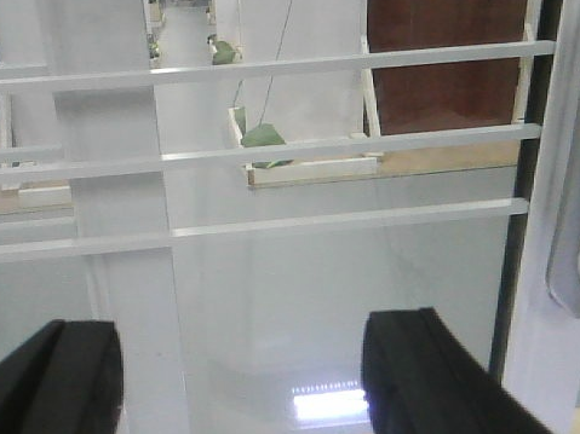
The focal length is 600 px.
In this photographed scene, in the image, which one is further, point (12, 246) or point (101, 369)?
point (12, 246)

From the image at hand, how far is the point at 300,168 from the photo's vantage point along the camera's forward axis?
49.8 centimetres

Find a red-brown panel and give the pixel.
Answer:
(443, 21)

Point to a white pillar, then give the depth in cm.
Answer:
[112,117], 46.7 cm

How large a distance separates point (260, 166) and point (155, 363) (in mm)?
198

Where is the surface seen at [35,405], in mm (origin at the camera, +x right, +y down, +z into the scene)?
(-38, 28, 89)

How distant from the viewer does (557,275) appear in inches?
21.39

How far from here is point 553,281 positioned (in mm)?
547

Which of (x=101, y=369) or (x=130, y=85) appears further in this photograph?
(x=130, y=85)

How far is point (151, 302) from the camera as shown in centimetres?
49.7

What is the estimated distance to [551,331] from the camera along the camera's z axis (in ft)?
1.901

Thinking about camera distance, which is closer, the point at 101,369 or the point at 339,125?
the point at 101,369

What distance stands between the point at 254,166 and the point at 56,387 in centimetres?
41.6

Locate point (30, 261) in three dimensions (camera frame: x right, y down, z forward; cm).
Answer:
(-22.8, 4.0, 51.3)

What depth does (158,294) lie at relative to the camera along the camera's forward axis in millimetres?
496

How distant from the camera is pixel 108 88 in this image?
46.2 cm

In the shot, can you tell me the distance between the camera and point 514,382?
61.1 centimetres

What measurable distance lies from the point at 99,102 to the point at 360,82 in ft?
0.681

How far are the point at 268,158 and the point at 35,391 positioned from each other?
1.377 ft
